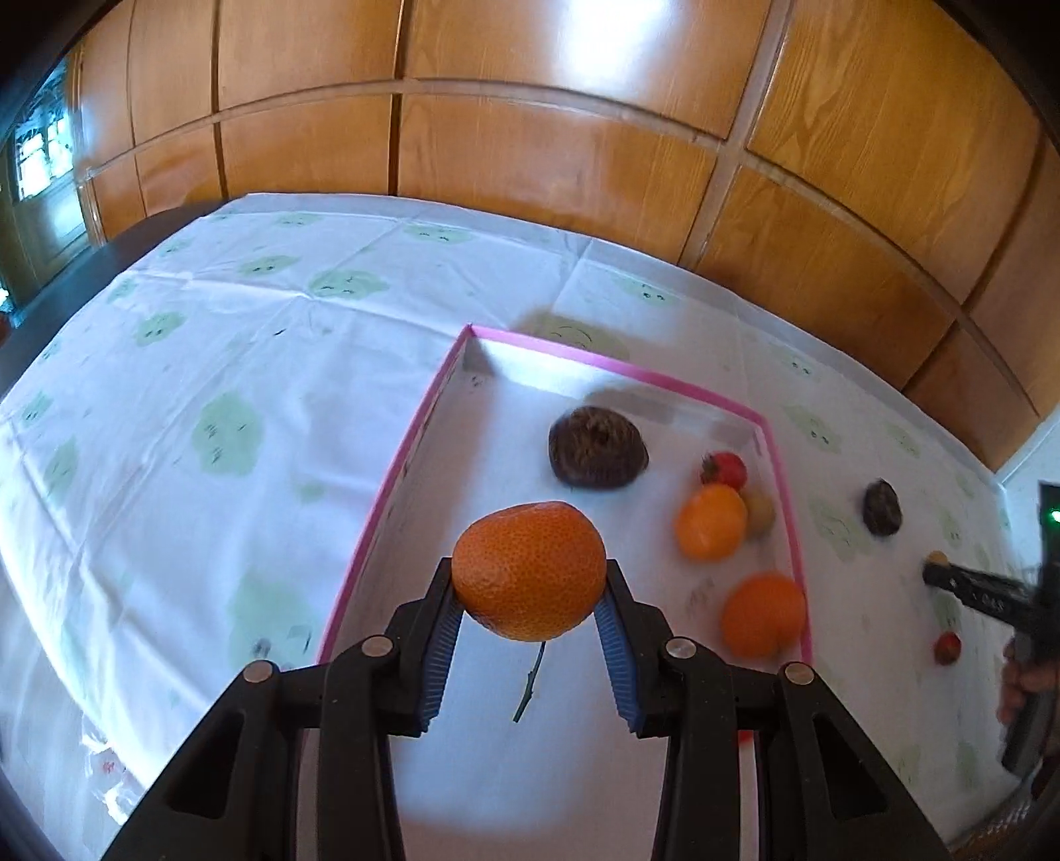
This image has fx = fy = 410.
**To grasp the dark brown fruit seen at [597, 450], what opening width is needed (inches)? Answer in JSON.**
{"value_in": 2}

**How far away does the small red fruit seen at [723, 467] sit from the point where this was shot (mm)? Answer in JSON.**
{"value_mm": 193}

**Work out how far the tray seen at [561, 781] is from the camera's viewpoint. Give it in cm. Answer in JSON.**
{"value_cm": 11}

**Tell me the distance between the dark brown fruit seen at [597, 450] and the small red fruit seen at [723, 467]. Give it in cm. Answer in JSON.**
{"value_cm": 7}

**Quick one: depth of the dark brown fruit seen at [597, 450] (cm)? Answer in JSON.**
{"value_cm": 18}

